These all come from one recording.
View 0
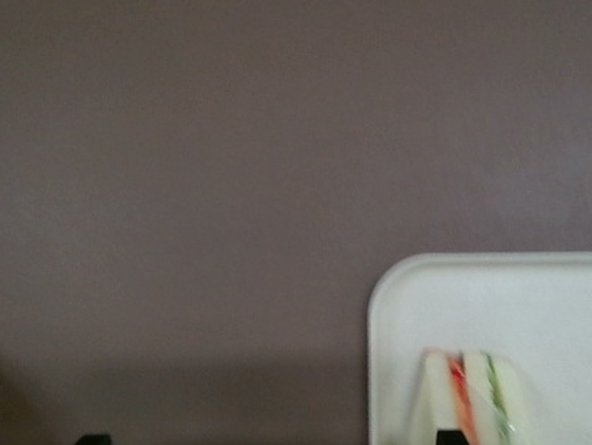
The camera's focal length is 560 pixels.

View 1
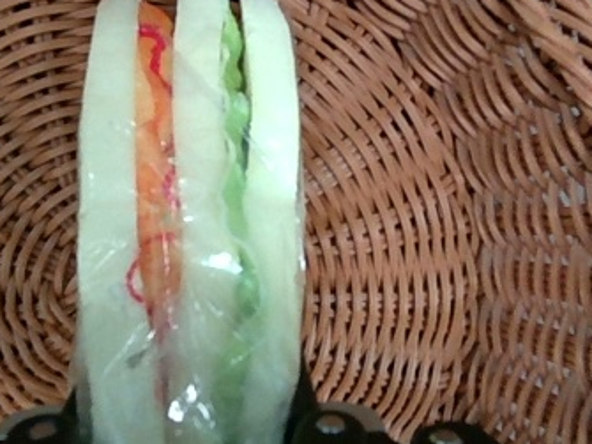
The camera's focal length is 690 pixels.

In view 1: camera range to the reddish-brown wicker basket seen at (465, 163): 8 in
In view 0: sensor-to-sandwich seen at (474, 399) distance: 11 in
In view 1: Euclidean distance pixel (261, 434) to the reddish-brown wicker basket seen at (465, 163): 4 in
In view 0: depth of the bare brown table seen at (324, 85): 13 in
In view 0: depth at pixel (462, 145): 12 in
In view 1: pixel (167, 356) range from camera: 5 in
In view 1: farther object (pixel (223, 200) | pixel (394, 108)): Pixel (394, 108)
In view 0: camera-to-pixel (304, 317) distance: 12 in
